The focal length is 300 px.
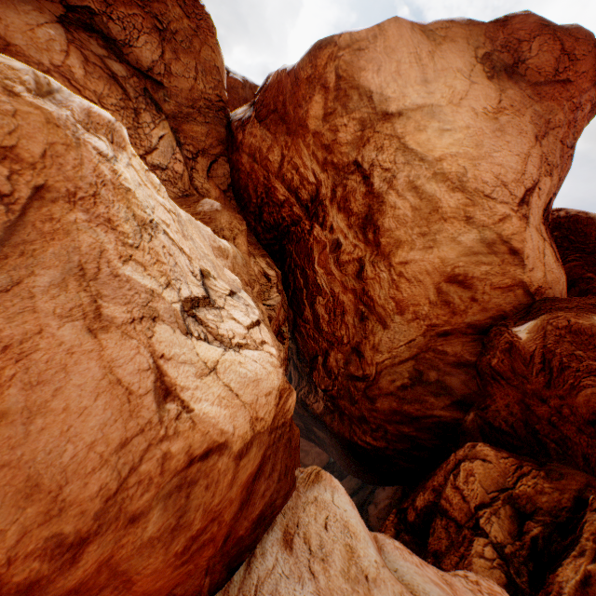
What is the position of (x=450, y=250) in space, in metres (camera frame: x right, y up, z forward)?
(6.46, 2.00, 12.65)

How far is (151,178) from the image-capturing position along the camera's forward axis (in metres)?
7.01

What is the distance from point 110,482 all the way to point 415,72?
1666cm

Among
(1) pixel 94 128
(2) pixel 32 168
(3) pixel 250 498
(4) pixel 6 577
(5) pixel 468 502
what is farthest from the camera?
(5) pixel 468 502

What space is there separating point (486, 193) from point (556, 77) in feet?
27.2

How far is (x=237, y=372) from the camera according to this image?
6.28m

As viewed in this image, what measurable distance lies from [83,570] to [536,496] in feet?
40.7

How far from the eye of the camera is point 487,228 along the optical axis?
12891mm

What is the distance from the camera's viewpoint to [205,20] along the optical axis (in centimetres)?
1944

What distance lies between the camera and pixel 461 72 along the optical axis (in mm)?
12680

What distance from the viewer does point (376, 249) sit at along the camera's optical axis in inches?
545

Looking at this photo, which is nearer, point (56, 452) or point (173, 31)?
point (56, 452)

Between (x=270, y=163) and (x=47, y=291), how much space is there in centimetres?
1578

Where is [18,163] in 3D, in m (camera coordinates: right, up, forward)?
(-3.74, 1.80, 3.98)

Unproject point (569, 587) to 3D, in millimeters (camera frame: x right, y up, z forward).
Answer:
(6462, -6883, 7094)

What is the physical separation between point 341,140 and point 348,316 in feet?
28.2

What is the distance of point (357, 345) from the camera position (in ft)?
50.1

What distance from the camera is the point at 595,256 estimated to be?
23.3 m

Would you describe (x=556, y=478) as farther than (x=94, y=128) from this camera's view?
Yes

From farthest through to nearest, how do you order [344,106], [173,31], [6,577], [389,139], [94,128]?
[173,31]
[344,106]
[389,139]
[94,128]
[6,577]

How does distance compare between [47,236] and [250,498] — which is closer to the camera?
[47,236]

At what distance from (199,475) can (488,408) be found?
44.3 feet

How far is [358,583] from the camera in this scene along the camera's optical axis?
5469 mm
